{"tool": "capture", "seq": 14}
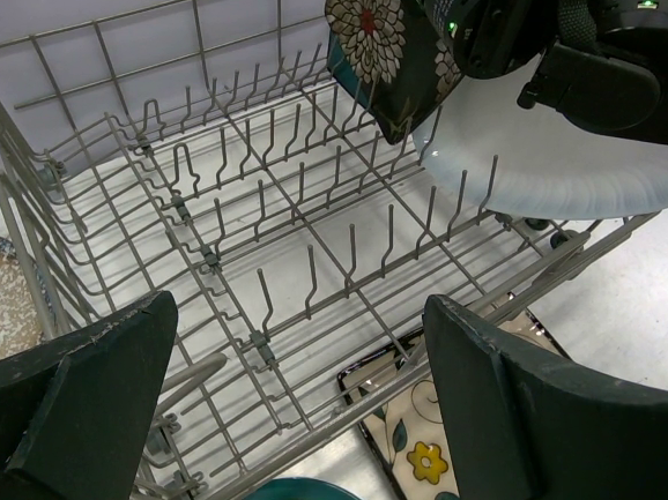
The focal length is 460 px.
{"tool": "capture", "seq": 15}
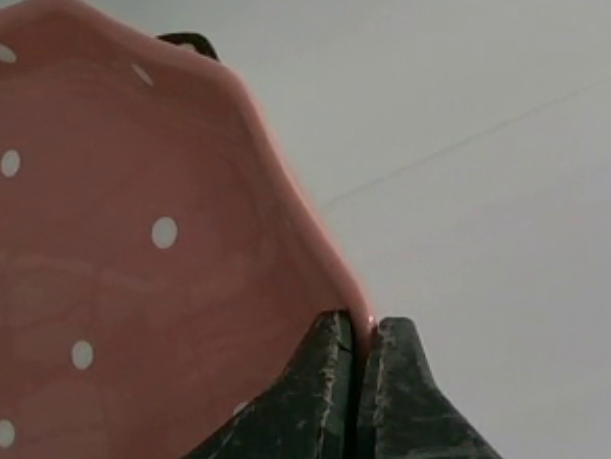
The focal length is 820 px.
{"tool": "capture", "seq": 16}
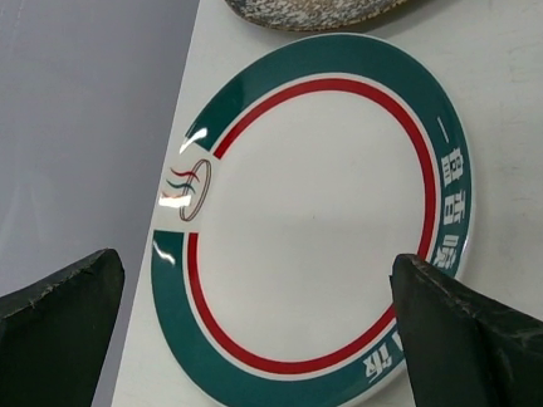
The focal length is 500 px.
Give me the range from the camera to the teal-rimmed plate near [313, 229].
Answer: 25.6 centimeters.
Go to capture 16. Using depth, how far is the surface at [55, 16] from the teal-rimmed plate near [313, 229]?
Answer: 24.6 centimeters.
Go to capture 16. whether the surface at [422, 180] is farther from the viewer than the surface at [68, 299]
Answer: Yes.
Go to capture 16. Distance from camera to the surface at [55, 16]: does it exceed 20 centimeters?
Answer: Yes.
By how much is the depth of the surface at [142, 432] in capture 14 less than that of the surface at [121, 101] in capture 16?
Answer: 26.4 centimeters.
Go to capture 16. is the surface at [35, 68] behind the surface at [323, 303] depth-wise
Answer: Yes.
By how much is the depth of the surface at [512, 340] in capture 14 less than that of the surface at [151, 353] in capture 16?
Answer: 21.6 centimeters.
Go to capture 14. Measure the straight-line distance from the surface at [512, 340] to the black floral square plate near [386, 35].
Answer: 44.3 centimeters.
